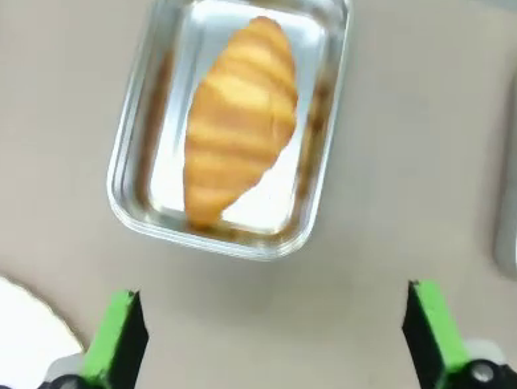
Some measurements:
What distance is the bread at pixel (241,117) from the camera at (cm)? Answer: Approximately 29.1 cm.
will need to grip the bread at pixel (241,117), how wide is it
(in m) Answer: Maybe 0.065 m.
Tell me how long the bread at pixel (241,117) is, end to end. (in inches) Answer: 5.0 in, roughly.
